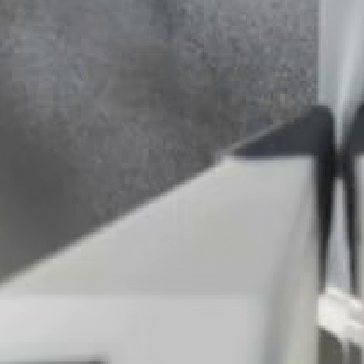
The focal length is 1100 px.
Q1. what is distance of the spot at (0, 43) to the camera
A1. Estimated at 36.9 centimetres.

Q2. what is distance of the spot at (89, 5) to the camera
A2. Estimated at 31.4 centimetres.

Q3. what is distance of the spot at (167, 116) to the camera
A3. Estimated at 30.6 centimetres.

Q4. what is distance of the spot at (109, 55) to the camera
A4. Estimated at 31.7 centimetres.

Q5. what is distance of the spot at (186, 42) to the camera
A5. Estimated at 28.3 centimetres.

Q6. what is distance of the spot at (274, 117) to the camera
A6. Estimated at 26.7 centimetres.

